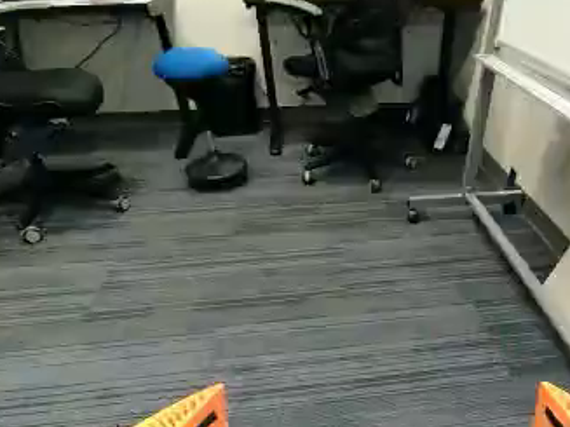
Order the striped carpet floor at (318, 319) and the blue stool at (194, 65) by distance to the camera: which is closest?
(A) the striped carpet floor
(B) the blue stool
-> A
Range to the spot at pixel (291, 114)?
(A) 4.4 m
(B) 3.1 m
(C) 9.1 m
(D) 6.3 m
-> B
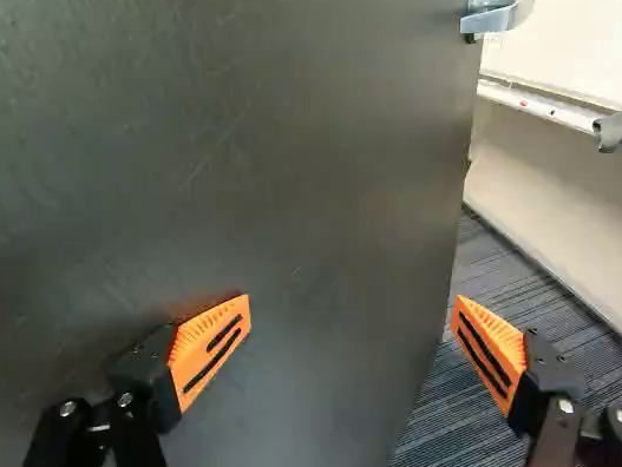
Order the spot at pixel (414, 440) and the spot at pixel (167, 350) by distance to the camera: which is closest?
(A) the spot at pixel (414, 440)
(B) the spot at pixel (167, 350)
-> B
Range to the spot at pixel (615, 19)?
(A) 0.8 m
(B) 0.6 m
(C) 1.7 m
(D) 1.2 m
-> B
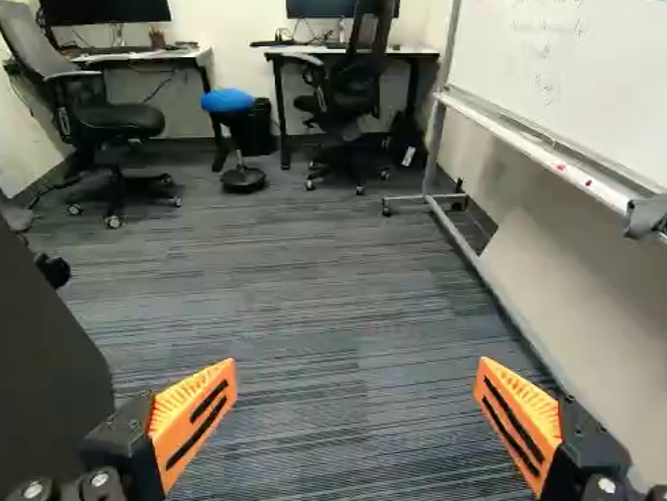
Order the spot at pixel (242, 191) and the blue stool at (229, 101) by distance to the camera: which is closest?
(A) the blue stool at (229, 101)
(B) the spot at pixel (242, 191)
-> A
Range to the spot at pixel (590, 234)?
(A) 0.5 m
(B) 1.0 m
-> B
